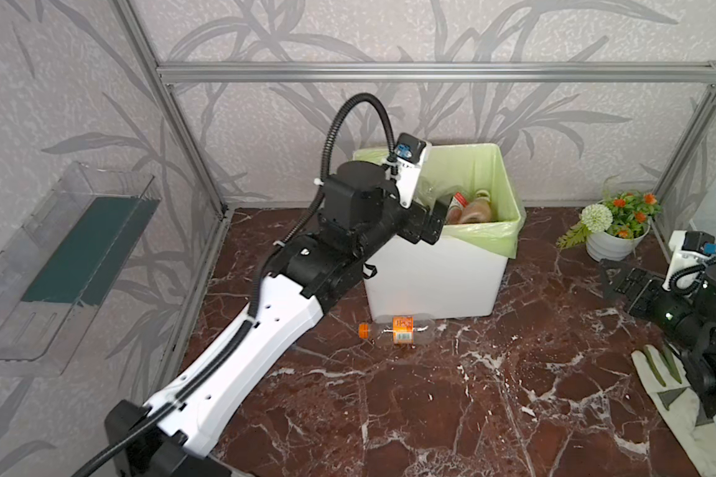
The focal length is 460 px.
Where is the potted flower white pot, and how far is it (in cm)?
(599, 226), 100.2 cm
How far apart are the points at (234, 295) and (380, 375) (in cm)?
39.8
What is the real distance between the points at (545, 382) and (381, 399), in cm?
33.2
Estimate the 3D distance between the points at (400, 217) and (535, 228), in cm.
66.4
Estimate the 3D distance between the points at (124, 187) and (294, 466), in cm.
62.5
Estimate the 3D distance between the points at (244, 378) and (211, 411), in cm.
4.1
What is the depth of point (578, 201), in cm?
129.0
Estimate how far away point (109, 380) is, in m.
0.85
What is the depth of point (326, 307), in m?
0.51
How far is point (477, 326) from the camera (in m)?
1.01
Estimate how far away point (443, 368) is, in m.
0.95
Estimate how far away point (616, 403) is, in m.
0.90
